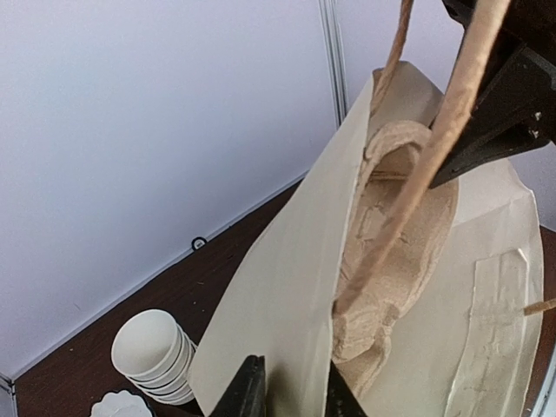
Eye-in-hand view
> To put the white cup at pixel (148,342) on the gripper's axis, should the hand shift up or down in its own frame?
down
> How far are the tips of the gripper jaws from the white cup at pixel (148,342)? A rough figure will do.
approximately 27 centimeters
